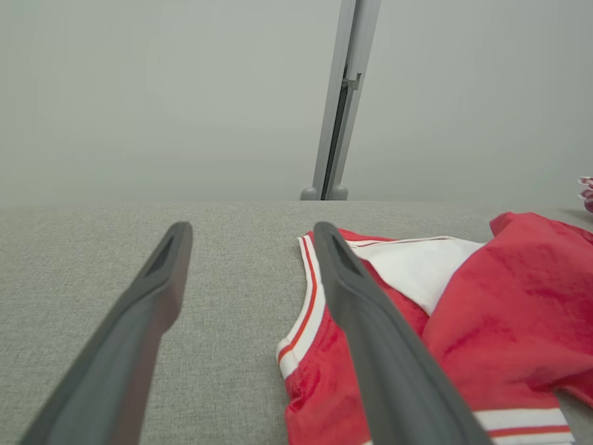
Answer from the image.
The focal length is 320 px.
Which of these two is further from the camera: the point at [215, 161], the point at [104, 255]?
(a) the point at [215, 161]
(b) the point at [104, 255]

(a)

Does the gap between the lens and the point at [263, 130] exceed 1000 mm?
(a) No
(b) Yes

(a)

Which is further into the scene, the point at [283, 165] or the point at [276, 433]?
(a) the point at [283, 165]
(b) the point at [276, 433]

(a)

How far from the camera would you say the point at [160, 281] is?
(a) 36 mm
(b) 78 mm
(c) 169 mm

(b)

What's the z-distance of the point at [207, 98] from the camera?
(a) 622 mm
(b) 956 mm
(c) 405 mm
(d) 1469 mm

(a)

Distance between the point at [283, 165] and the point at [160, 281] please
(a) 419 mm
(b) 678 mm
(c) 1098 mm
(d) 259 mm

(b)

